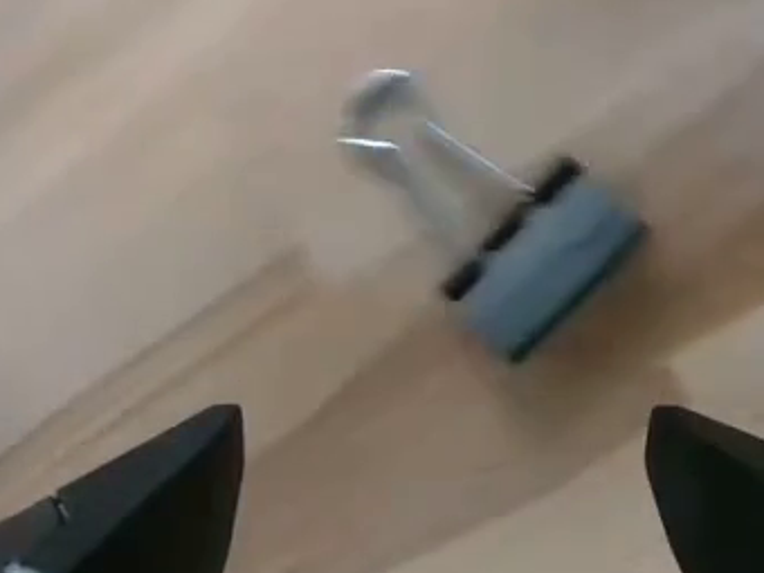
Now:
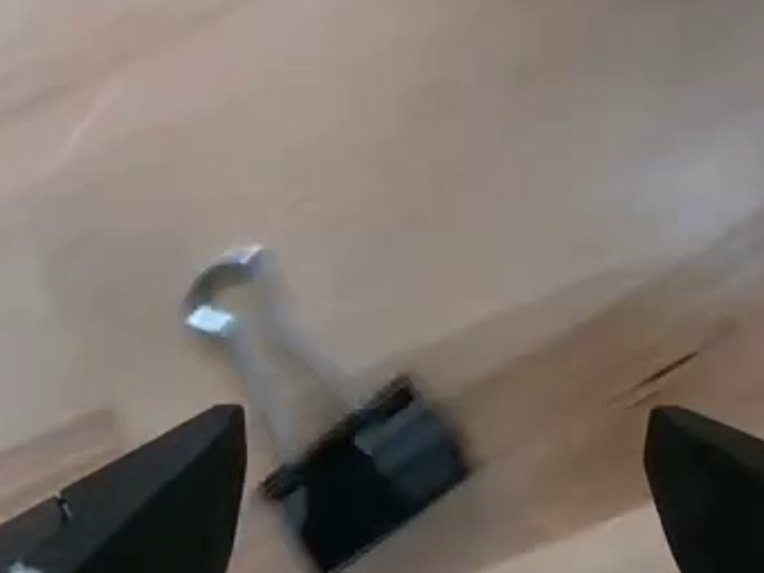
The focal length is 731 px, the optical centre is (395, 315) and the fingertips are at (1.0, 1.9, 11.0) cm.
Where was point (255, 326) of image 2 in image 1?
[411, 139]
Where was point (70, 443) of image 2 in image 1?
[263, 290]
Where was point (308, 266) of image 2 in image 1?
[451, 71]
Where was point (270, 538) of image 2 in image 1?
[456, 340]
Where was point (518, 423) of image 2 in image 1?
[691, 188]
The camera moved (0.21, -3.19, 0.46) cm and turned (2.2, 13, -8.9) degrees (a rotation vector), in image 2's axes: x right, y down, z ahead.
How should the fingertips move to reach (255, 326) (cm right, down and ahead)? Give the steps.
Match in image 1: (411, 139)
Lens distortion: small
With the camera's turn undone = (411, 139) rotated by (-2.2, -13, 8.9) degrees = (270, 157)
Parallax in y = 157 - 326 = -169 px
Pixels from centre = 157 - 315 = -158 px
Depth = (focal length * move down - pixels from centre * move ahead) / parallax = (731 * (-3.19) - (-158) * 0.46) / (-169) = (-2331.89 - (-72.68)) / (-169) = -2259.21 / (-169) = 13.4 cm
Right of the camera = (x - centre x) * depth / focal length = (255 - 395) * 13.4 / 731 = -2.6 cm
Down from the camera = (y - centre y) * depth / focal length = (326 - 315) * 13.4 / 731 = 0.2 cm
From the fingertips = (right, down, depth) - fingertips = (-2.6, 0.2, 13.4) - (1.0, 1.9, 11.0) = (-3.6, -1.7, 2.4) cm
Between the fingers? no
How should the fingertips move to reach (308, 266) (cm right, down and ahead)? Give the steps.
Match in image 1: (451, 71)
Lens distortion: small
With the camera's turn undone = (451, 71) rotated by (-2.2, -13, 8.9) degrees = (320, 100)
Parallax in y = 100 - 266 = -166 px
Pixels from centre = 100 - 315 = -215 px
Depth = (focal length * move down - pixels from centre * move ahead) / parallax = (731 * (-3.19) - (-215) * 0.46) / (-166) = (-2331.89 - (-98.9)) / (-166) = -2232.99 / (-166) = 13.5 cm
Right of the camera = (x - centre x) * depth / focal length = (308 - 395) * 13.5 / 731 = -1.6 cm
Down from the camera = (y - centre y) * depth / focal length = (266 - 315) * 13.5 / 731 = -0.9 cm
From the fingertips = (right, down, depth) - fingertips = (-1.6, -0.9, 13.5) - (1.0, 1.9, 11.0) = (-2.6, -2.8, 2.5) cm
Between the fingers? no
